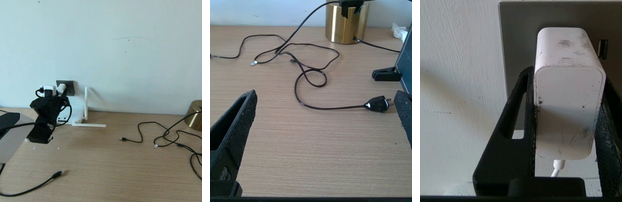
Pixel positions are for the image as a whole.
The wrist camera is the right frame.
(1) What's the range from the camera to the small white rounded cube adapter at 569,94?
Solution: 10 cm
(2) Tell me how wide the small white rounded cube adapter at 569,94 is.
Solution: 3 cm
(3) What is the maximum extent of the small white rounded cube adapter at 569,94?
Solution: 7 cm
